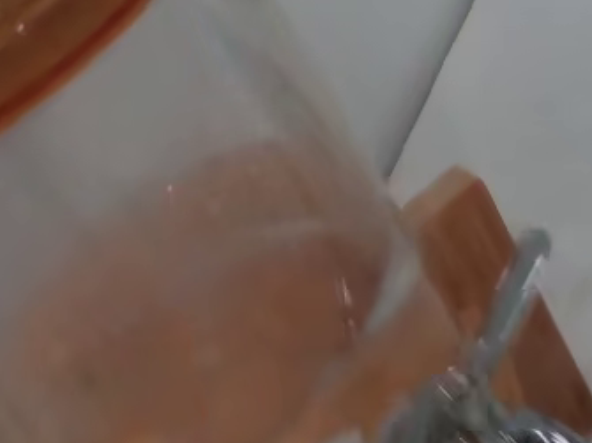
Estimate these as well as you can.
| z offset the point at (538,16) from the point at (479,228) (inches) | 7.9 |
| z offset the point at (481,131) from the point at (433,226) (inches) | 6.4 |
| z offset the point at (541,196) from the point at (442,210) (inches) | 4.3 |
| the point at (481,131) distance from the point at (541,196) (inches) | 2.6 |
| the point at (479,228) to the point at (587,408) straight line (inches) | 3.4 |
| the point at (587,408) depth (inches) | 16.9 |
